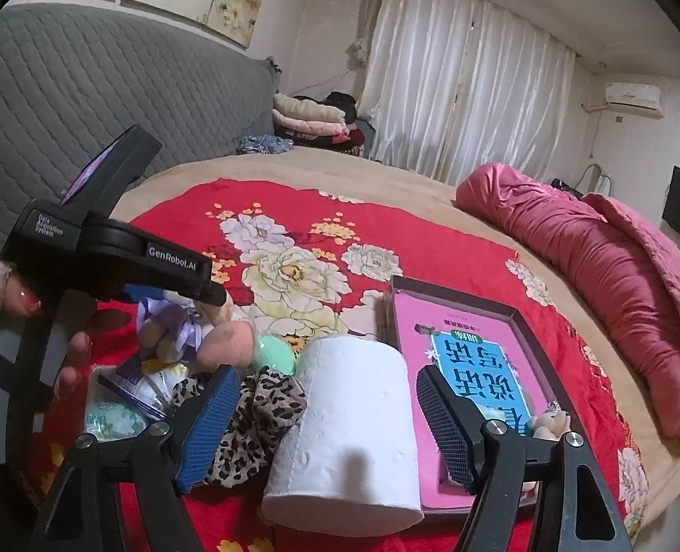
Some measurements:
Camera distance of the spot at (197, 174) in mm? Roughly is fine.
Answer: 778
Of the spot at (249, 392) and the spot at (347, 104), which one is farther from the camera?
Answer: spot at (347, 104)
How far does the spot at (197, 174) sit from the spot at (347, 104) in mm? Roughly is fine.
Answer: 2078
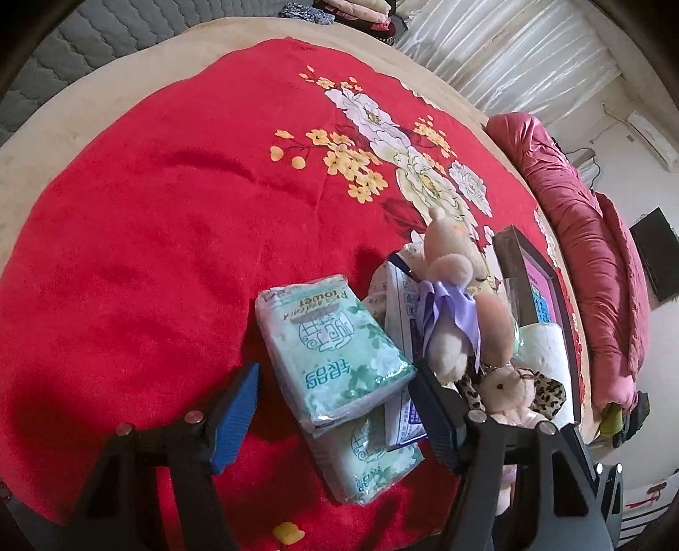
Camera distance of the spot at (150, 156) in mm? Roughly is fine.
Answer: 132
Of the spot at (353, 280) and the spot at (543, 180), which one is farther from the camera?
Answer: spot at (543, 180)
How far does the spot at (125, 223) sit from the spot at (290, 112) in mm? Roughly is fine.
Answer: 197
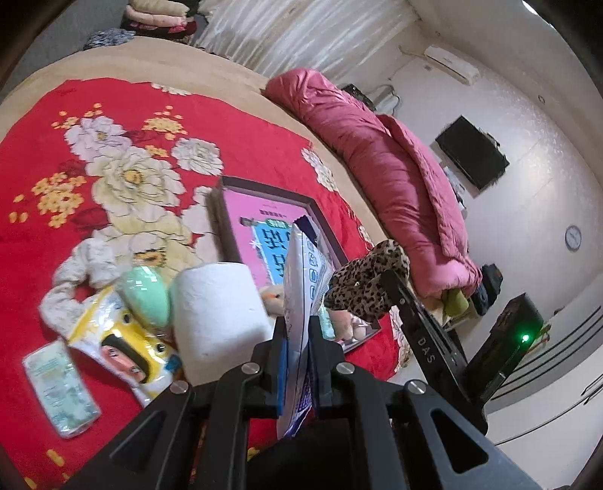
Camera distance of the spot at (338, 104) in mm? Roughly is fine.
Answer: 920
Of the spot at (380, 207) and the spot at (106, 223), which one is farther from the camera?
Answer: spot at (380, 207)
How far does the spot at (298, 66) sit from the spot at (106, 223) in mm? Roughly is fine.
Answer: 3058
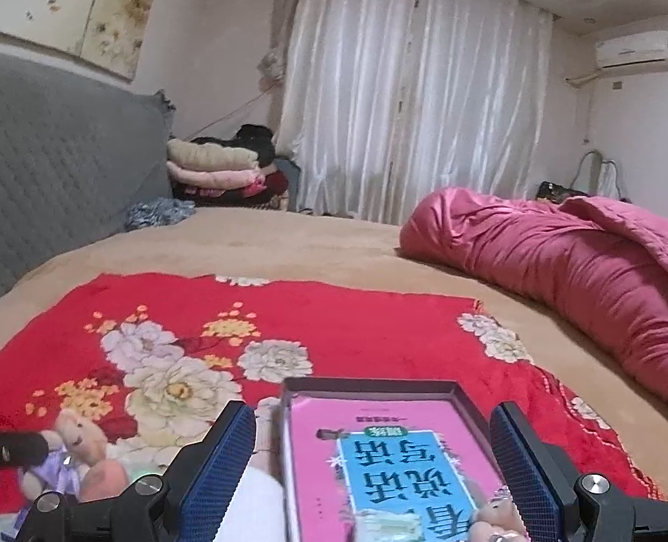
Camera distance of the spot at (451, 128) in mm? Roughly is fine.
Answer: 2858
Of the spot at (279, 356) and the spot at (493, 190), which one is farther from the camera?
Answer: spot at (493, 190)
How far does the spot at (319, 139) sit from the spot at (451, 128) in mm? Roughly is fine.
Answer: 1054
